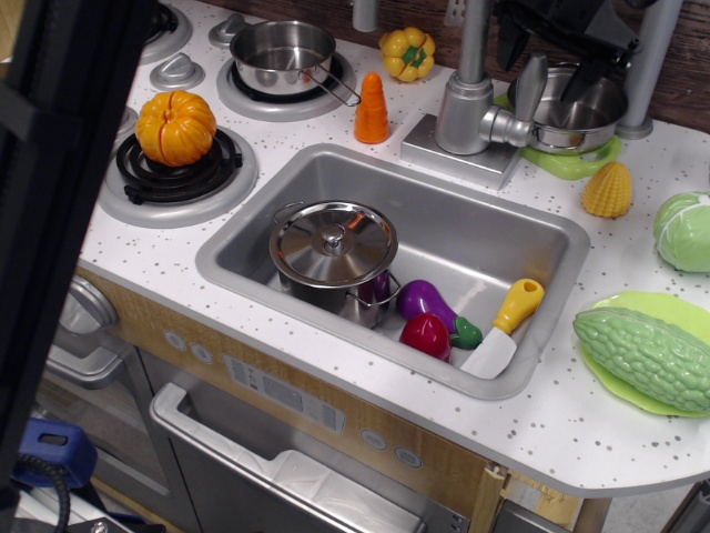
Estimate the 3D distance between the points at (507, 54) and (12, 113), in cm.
40.6
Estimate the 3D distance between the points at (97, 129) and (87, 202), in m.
0.020
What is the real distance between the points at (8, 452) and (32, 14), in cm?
12.0
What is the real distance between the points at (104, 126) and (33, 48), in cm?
2.3
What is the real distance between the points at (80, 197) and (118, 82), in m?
0.031
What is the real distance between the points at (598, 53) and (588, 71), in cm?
1.3
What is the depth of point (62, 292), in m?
0.182
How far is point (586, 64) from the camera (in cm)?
46.3
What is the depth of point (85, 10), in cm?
15.0
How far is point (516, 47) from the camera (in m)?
0.494
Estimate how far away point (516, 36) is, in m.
0.477
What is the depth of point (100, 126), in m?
0.167
